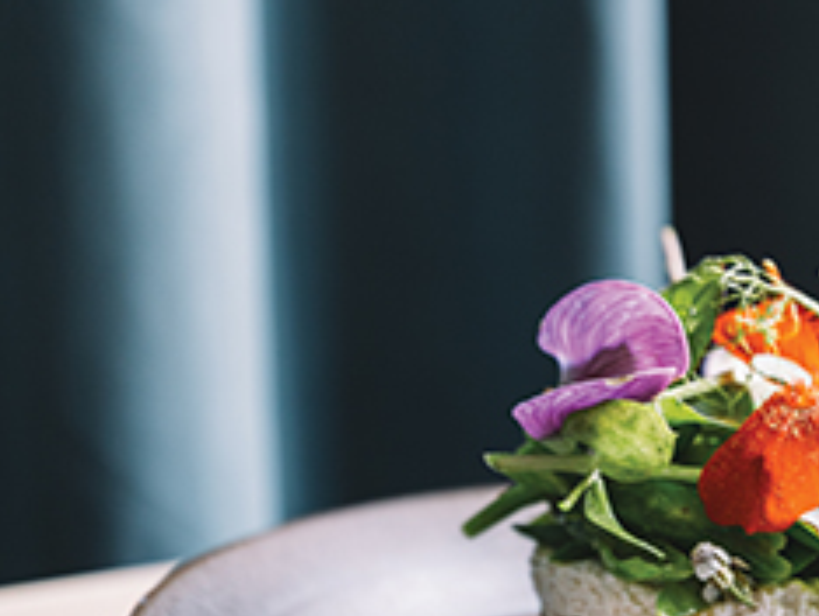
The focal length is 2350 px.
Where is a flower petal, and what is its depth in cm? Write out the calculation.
Pixel: (607, 351)
Edges: (516, 418), (670, 306)
Span in the image = sqrt((670 - 516)^2 + (418 - 306)^2) = 190 px
Physical span: about 3.3 cm
Distance = focal length * physical span / span in the image = 2350 * 3.3 / 190 = 40.8 cm
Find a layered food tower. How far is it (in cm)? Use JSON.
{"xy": [733, 530], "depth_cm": 39.5}
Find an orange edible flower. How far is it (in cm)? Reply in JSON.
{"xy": [775, 463], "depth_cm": 37.7}
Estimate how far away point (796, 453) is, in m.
0.377
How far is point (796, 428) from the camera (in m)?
0.377
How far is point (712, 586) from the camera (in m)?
0.395
